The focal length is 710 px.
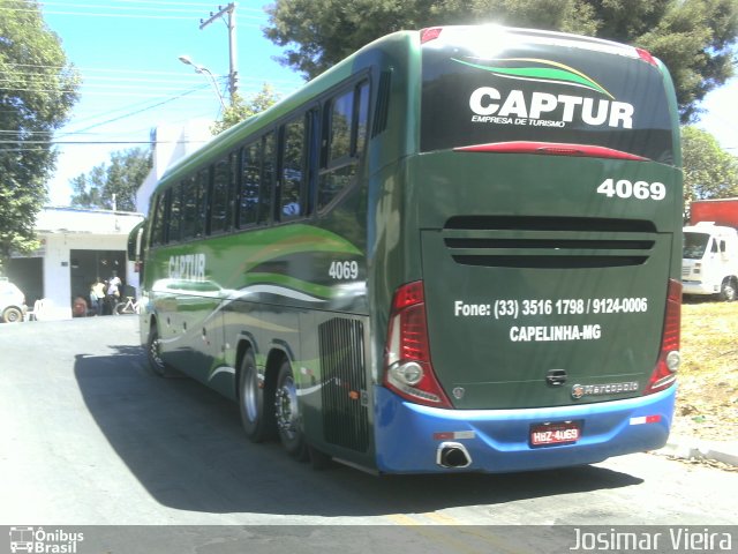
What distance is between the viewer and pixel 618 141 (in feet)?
18.8

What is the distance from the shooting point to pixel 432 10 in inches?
469

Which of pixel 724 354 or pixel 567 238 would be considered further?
pixel 724 354

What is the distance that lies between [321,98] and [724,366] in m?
7.26

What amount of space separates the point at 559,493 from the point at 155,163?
38230mm

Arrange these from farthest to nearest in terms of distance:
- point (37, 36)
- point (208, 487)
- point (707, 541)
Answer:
point (37, 36), point (208, 487), point (707, 541)

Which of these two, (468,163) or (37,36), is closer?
(468,163)

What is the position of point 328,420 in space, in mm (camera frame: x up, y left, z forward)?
(-1213, 346, 6023)

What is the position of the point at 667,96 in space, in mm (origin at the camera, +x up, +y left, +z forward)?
(1522, -2514, 6012)

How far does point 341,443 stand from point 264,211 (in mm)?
2863

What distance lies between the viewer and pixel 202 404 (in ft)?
35.3

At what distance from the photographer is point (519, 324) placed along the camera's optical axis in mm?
5453

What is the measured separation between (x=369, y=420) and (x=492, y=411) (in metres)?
0.93

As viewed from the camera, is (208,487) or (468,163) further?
(208,487)

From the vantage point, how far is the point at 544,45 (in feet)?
18.3

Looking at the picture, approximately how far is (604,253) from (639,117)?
1.17 metres

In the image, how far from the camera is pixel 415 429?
513 cm

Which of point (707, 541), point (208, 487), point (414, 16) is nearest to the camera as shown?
point (707, 541)

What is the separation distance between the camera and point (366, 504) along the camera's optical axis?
5.81 meters

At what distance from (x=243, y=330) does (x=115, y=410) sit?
325cm

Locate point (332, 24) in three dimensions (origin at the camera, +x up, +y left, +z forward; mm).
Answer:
(4834, 697, 13680)

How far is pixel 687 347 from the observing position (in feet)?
38.8

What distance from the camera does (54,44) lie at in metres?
26.7
